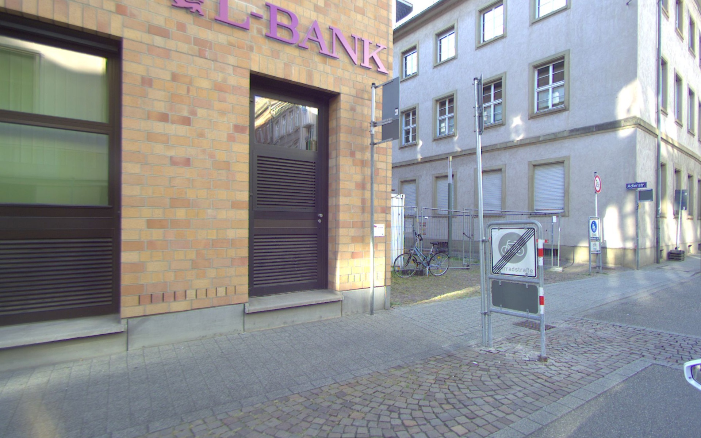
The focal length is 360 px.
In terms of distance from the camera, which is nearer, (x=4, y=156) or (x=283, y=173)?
(x=4, y=156)

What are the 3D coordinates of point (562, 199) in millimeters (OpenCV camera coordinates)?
(8653, -865, 14872)

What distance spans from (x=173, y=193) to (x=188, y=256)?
0.78 m

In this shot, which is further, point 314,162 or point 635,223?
point 635,223

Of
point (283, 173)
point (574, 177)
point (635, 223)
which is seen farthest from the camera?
point (574, 177)

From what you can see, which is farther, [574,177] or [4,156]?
[574,177]

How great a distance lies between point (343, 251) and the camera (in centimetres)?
596

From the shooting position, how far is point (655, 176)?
51.6 feet

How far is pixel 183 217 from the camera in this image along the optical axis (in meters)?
4.52

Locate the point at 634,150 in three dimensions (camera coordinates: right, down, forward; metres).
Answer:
(10.27, -2.48, 13.15)

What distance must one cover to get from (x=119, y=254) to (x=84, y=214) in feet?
2.29

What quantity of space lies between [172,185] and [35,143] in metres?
1.54

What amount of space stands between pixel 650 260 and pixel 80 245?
1778 centimetres

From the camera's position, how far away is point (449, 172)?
16.8 metres

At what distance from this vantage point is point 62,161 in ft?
14.2

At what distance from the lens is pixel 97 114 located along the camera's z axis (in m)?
4.49

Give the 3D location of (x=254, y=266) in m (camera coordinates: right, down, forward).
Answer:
(-1.49, 0.65, 5.46)

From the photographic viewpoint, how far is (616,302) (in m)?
7.36

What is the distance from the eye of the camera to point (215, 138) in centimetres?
474

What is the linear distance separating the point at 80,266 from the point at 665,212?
20924mm

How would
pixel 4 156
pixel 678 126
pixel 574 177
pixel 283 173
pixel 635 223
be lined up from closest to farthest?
pixel 4 156 → pixel 283 173 → pixel 635 223 → pixel 574 177 → pixel 678 126

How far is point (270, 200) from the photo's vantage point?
5.63m

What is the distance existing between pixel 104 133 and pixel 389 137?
3951 mm
